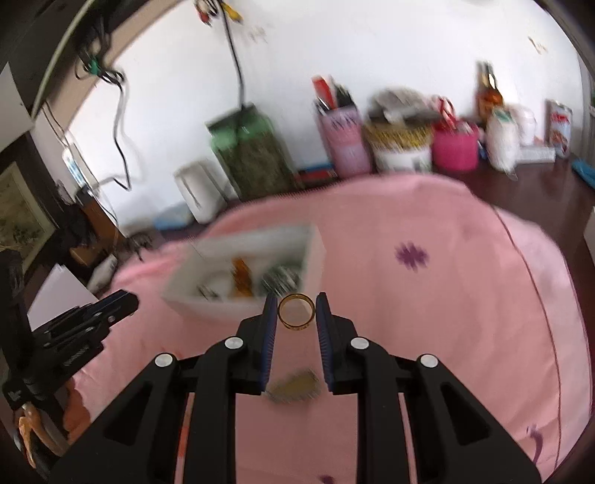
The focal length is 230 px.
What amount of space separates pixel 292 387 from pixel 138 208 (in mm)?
628

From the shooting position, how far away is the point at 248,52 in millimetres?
271

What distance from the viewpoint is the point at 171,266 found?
363mm

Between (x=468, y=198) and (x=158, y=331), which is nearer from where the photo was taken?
(x=468, y=198)

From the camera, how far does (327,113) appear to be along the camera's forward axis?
29.2 cm

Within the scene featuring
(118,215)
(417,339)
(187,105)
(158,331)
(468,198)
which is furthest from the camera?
(118,215)

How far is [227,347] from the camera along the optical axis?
0.237ft

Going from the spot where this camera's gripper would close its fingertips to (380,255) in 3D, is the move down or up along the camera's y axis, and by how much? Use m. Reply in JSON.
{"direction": "up", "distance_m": 0.024}

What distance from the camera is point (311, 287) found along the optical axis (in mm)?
197

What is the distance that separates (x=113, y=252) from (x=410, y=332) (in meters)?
0.796

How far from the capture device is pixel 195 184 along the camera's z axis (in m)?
0.399

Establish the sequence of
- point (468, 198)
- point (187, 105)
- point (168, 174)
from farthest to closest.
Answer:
point (168, 174), point (187, 105), point (468, 198)

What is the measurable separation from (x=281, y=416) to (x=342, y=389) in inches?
4.92

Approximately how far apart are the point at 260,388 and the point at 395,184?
0.972 ft

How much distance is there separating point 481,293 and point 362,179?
224mm

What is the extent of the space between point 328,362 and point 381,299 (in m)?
0.140

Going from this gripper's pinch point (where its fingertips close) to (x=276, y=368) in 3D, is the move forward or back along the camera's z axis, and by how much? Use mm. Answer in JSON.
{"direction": "forward", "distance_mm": 51}

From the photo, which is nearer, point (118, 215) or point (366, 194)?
point (366, 194)

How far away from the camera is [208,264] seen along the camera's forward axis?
0.319m

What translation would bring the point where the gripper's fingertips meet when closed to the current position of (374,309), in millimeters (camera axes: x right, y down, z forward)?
(69, 22, 60)

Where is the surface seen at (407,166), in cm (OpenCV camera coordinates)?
(16.2, -11.2, 29.1)

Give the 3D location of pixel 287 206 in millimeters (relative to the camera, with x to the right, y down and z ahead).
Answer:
(-12, -56, 338)

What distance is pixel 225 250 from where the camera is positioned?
289 millimetres

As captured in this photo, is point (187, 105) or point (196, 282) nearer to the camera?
point (196, 282)

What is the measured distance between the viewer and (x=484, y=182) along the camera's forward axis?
0.810 feet

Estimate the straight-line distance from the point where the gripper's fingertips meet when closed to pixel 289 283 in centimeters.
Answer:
10.6

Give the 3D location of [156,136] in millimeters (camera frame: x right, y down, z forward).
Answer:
(-301, -232, 388)
